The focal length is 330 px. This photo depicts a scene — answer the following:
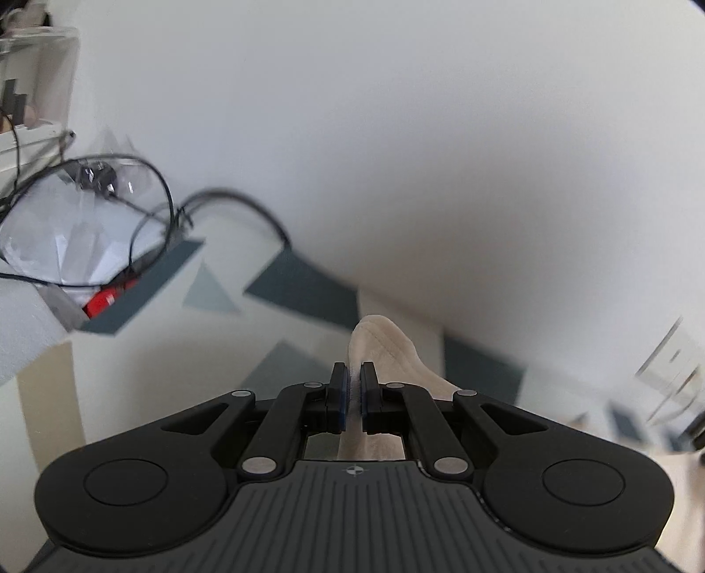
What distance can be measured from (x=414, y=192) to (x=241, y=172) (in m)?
0.171

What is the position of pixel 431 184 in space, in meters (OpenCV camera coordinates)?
(0.070, -0.101, 0.280)

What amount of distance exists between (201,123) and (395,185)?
21.1cm

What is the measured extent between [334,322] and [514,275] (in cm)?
18.3

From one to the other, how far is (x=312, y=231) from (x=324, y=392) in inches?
9.45

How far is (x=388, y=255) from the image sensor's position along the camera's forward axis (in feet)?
1.052

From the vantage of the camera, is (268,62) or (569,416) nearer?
(268,62)

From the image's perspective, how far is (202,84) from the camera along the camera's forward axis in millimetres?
261

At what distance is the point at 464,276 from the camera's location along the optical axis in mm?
314

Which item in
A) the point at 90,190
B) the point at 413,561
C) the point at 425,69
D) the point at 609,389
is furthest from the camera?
the point at 609,389

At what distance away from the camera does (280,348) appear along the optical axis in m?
0.252

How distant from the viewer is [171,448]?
61mm

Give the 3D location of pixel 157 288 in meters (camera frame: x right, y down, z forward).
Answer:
(-0.167, -0.008, 0.249)

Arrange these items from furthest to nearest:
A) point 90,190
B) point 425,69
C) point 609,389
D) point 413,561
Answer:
point 609,389
point 90,190
point 425,69
point 413,561

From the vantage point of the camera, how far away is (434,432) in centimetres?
7.5

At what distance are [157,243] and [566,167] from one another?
40.1 cm

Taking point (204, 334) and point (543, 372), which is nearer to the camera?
point (204, 334)

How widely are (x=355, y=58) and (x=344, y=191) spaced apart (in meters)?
0.126

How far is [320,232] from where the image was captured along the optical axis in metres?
0.322

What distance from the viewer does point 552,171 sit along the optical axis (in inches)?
9.73

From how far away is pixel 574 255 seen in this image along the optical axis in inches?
10.94

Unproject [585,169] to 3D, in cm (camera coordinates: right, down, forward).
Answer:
(21.7, -11.9, 23.7)

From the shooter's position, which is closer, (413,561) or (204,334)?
(413,561)
